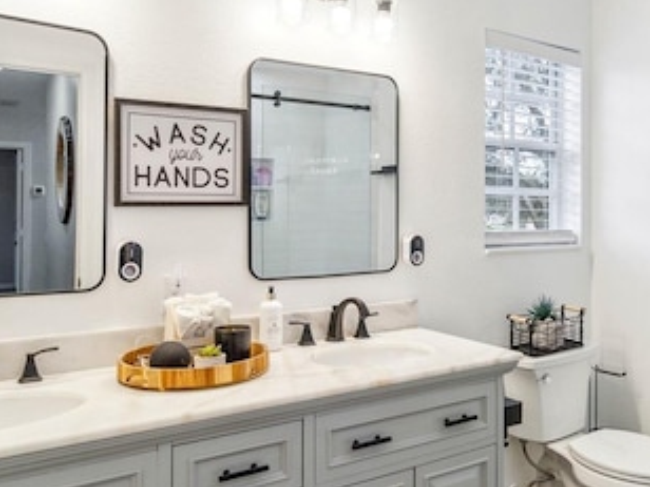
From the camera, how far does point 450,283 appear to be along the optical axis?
2.47 meters

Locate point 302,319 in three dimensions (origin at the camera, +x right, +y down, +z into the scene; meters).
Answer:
(-0.06, 0.26, 2.14)

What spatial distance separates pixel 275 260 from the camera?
2.13 meters

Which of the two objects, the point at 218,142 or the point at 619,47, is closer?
the point at 218,142

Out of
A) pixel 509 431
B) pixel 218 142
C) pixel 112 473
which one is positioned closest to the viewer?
pixel 112 473

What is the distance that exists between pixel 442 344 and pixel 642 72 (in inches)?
63.4

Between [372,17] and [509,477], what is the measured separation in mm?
1954

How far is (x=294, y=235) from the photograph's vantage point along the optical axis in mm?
2157

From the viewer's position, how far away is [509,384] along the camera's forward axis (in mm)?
2451

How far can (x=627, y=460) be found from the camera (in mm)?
2120

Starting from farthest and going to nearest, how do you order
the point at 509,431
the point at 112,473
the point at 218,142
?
the point at 509,431
the point at 218,142
the point at 112,473

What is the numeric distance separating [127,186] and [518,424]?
1630 millimetres

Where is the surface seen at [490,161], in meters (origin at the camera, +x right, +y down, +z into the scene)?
(0.73, -0.36, 2.62)

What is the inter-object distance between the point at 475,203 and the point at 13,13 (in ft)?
5.53

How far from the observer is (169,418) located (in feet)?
4.57

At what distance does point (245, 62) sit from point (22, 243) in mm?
848

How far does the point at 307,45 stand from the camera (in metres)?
2.16

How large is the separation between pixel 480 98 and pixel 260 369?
1485mm

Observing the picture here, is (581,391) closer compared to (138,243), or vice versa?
(138,243)

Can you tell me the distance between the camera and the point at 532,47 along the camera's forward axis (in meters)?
2.66

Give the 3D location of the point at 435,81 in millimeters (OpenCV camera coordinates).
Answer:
(448, -646, 2420)

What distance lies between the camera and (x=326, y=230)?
2.22m

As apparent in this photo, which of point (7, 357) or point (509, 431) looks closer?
point (7, 357)
